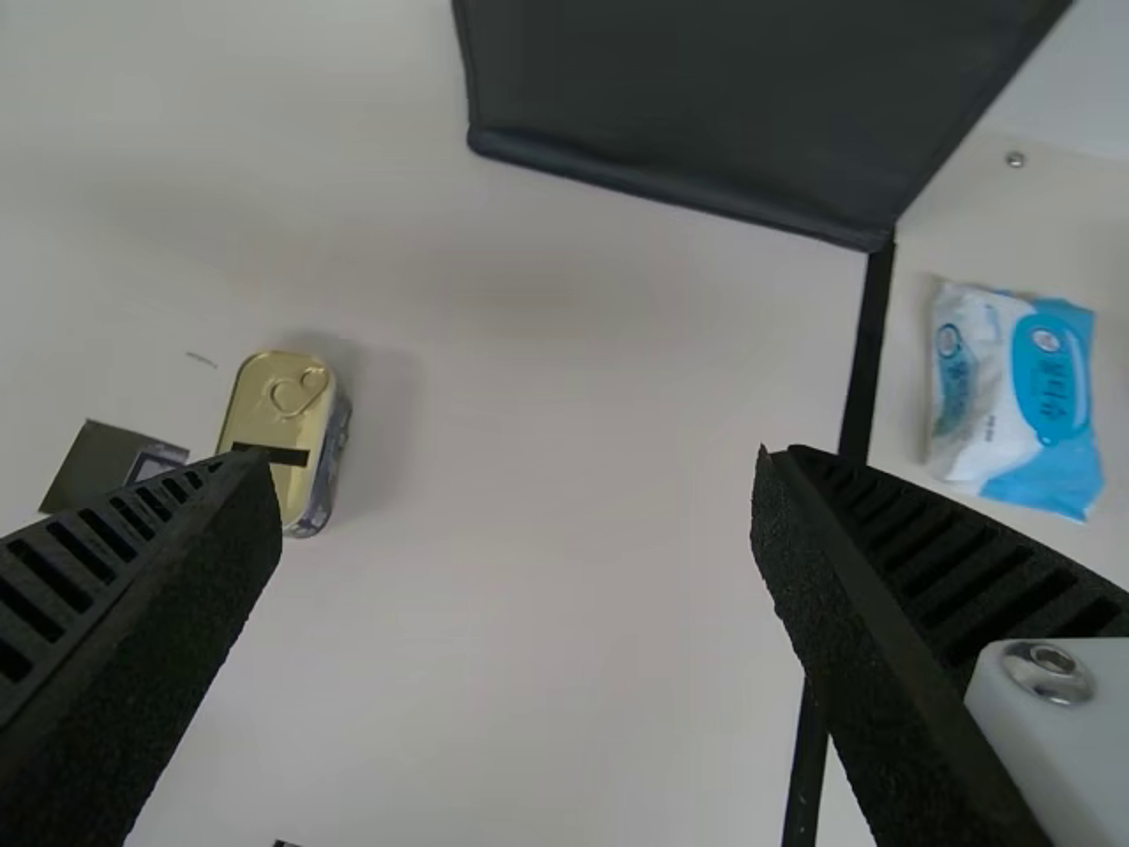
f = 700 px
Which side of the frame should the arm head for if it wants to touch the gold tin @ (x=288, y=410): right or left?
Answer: left
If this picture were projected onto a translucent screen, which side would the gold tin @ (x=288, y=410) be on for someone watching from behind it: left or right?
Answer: right
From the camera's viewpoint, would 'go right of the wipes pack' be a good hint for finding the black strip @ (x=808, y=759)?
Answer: no
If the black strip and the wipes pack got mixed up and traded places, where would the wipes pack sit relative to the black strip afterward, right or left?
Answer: left
